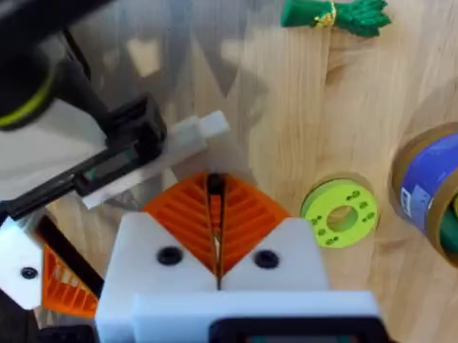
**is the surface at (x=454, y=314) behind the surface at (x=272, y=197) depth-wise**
yes

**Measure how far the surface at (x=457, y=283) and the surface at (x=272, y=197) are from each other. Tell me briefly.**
Best guess: 0.320 m.

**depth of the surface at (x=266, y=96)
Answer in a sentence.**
The depth is 0.367 m.

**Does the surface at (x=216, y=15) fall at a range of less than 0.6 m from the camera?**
yes

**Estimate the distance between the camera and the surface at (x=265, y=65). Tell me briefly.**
0.354 m, roughly.

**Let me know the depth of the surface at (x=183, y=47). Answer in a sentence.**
The surface at (x=183, y=47) sits about 0.336 m away.

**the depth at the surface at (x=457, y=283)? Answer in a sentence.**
It's roughly 0.519 m from the lens.

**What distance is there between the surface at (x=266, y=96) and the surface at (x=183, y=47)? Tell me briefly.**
Approximately 0.099 m.

